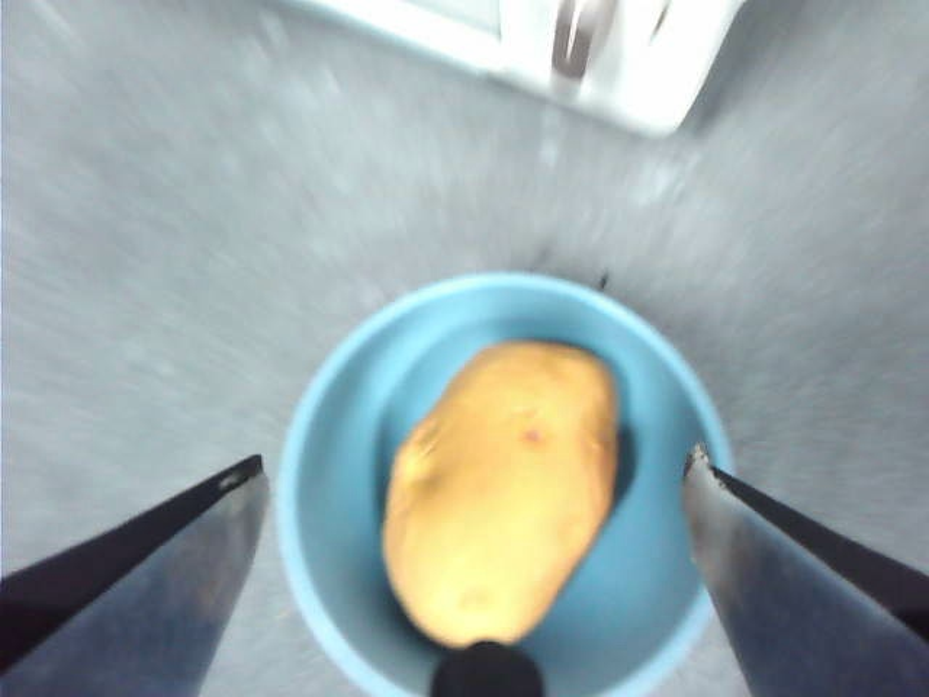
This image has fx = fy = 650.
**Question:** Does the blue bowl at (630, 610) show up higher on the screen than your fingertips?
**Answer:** No.

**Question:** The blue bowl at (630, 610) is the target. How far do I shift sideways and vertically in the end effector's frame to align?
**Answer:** It's 46 millimetres to the right and 70 millimetres down.

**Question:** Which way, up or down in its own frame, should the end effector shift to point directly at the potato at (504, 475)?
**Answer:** In the tool frame, the vertical direction toward the potato at (504, 475) is down.

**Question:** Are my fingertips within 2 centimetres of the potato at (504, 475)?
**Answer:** No

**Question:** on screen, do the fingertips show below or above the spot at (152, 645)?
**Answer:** In the photo, the fingertips are above the spot at (152, 645).

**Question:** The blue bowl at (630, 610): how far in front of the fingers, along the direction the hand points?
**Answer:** Roughly 36 millimetres.

